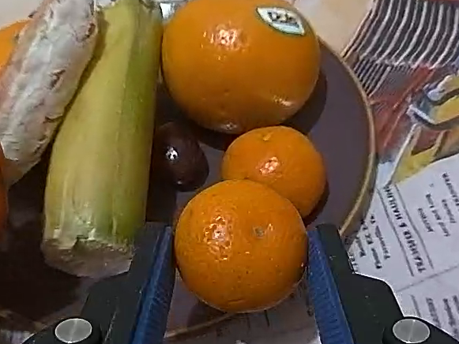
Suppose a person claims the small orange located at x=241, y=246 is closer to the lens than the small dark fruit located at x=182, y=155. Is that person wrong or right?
right
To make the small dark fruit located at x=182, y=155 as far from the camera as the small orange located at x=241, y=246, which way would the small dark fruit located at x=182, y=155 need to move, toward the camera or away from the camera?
toward the camera
